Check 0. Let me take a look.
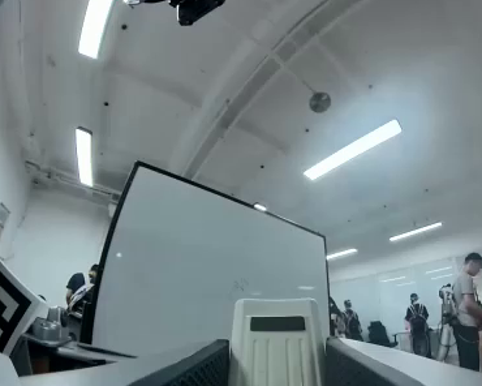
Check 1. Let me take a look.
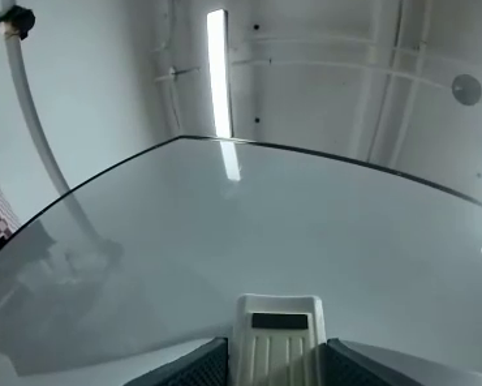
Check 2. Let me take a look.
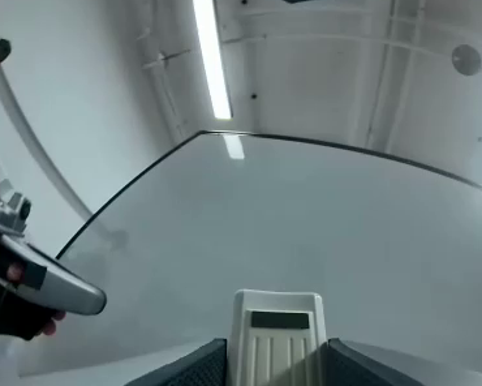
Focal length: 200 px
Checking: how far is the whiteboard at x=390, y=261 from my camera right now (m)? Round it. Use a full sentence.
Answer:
The distance from the camera to the whiteboard at x=390, y=261 is 0.2 m.
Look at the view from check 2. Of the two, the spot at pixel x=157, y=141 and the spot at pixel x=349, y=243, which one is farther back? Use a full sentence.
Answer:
Out of the spot at pixel x=157, y=141 and the spot at pixel x=349, y=243, the one further from the camera is the spot at pixel x=157, y=141.
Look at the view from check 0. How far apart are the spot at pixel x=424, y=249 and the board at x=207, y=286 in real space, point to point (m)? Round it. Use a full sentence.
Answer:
In the real scene, the spot at pixel x=424, y=249 and the board at x=207, y=286 are separated by 5.5 m, point to point.
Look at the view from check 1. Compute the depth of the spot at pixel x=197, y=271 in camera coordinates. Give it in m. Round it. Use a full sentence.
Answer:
The depth of the spot at pixel x=197, y=271 is 0.2 m.
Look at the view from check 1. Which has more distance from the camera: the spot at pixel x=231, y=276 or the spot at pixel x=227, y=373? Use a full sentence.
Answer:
Checking the spot at pixel x=227, y=373 against the spot at pixel x=231, y=276, the farther from the camera turns out to be the spot at pixel x=231, y=276.
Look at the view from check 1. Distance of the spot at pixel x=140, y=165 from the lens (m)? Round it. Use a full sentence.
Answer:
The spot at pixel x=140, y=165 is at a depth of 0.5 m.
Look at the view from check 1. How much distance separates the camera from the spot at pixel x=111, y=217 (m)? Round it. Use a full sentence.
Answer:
Along the camera's viewing axis, the spot at pixel x=111, y=217 is 0.3 m out.
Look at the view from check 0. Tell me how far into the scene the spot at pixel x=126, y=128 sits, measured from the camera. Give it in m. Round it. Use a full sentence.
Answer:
The depth of the spot at pixel x=126, y=128 is 2.8 m.
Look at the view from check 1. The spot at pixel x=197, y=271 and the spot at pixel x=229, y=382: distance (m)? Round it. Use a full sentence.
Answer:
Taking depth into account, the spot at pixel x=197, y=271 and the spot at pixel x=229, y=382 are 0.1 m apart.
